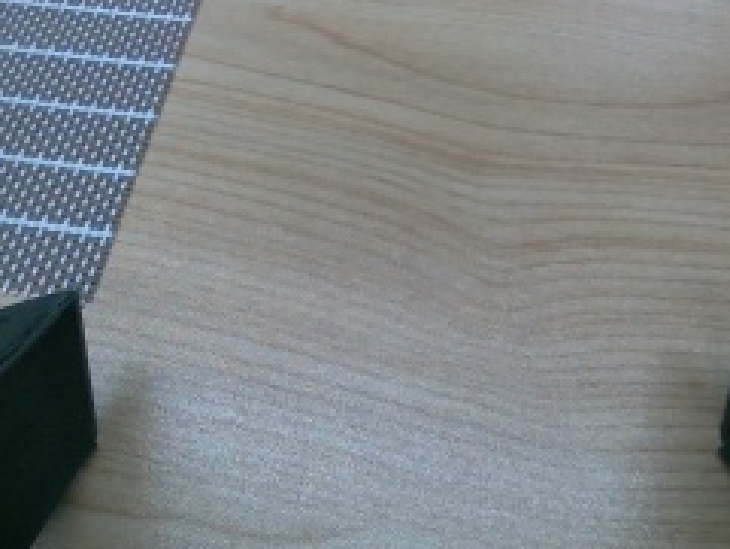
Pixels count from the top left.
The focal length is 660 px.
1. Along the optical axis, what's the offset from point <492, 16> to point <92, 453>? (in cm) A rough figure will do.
-4 cm
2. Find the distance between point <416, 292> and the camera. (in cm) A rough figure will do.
11 cm
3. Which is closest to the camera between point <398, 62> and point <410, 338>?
point <410, 338>
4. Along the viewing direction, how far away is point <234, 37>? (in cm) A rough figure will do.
13 cm
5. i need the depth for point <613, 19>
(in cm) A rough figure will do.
14 cm
